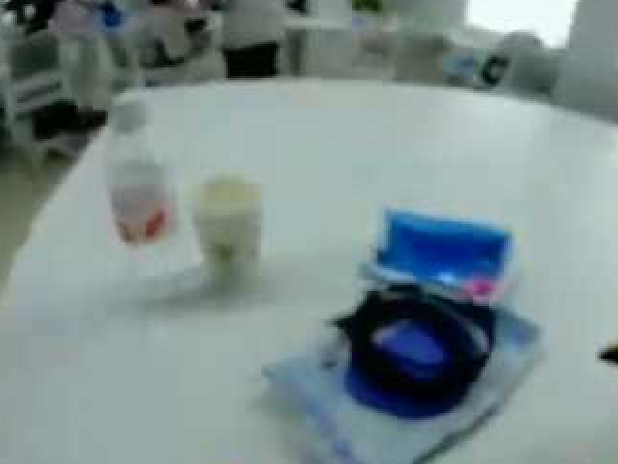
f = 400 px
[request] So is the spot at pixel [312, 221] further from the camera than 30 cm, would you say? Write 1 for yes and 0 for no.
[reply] 1
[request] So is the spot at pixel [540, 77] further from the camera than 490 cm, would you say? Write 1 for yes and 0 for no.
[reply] 0
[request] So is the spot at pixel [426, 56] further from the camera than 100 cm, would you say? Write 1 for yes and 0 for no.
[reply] 1
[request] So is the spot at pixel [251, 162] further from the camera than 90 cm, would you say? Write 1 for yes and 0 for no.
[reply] 0
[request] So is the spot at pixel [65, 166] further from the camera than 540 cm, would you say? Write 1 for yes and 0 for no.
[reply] 0
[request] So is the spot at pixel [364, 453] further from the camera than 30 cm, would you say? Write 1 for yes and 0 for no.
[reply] 0
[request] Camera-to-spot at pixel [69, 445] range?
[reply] Maybe 21.6 cm.
